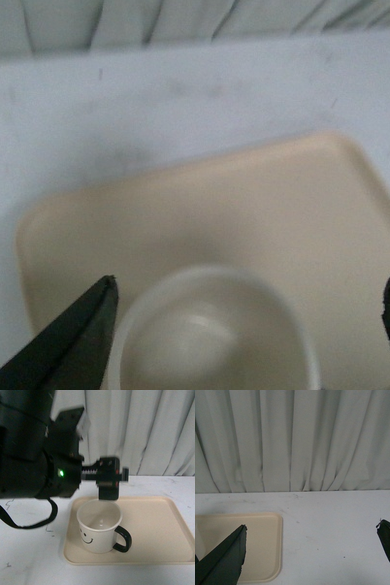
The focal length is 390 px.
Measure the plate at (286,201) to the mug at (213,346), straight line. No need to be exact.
5 inches

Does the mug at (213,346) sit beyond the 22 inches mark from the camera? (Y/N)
N

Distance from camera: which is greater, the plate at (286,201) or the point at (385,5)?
the point at (385,5)

